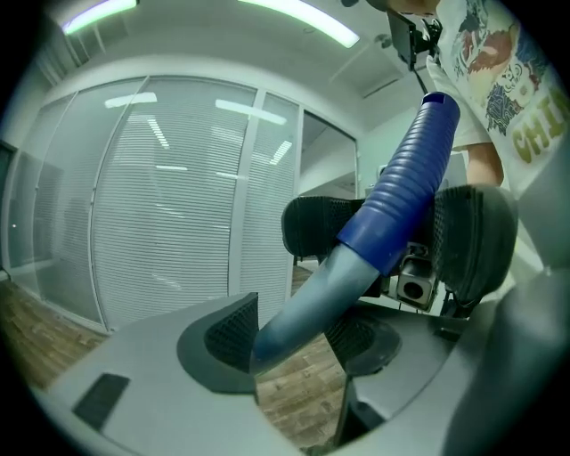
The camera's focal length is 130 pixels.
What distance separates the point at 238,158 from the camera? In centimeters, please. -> 102.8 centimeters
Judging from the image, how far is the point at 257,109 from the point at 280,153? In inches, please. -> 21.3 inches
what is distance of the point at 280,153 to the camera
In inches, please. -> 47.0 inches
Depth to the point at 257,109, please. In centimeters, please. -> 107.1 centimeters
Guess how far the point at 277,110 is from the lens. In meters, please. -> 1.167 meters
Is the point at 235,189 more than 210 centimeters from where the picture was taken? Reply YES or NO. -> NO
